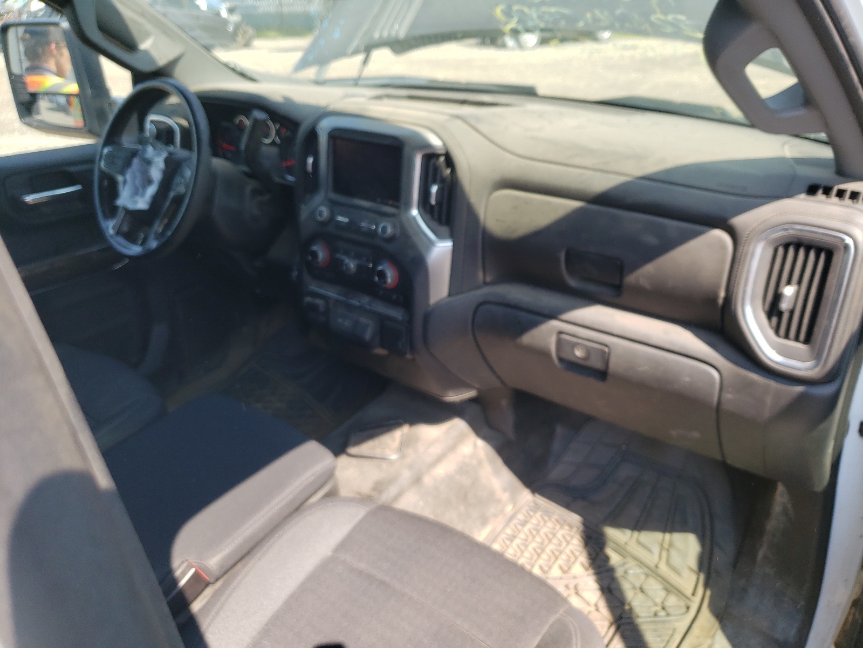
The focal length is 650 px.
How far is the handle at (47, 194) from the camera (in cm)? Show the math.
Opposite edges: (21, 201), (83, 189)
Physical size: about 15.2 cm
Size in pixels = sqrt((83 - 21)^2 + (201 - 189)^2) = 63 px
Distance = focal length * physical size / size in pixels = 650 * 15.2 / 63 = 156.8 cm
